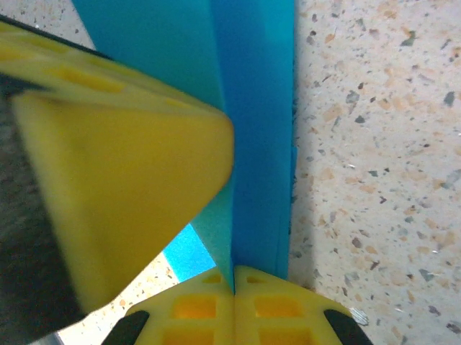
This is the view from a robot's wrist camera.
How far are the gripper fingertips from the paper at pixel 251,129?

Around 1.9 inches, I'd say.

